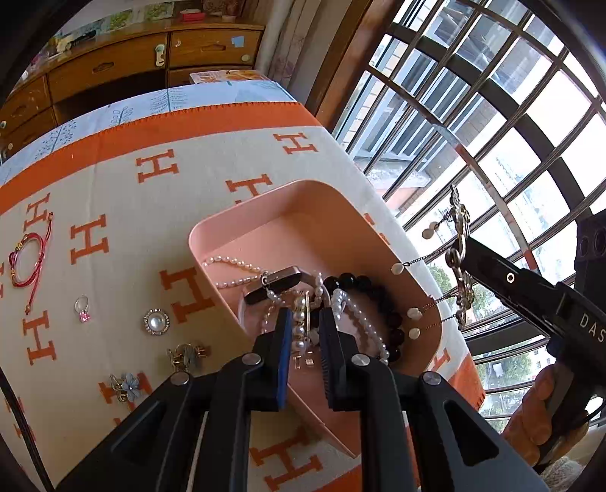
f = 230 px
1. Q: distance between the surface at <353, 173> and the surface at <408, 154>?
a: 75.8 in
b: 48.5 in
b
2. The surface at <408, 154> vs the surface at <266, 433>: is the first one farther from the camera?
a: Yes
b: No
a
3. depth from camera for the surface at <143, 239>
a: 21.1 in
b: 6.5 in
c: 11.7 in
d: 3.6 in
b
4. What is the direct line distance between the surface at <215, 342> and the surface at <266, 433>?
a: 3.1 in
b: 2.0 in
a
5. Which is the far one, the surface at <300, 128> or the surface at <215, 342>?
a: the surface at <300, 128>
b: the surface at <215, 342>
a
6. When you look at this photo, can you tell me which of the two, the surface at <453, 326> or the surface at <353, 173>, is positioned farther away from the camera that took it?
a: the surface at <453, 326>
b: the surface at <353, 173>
b
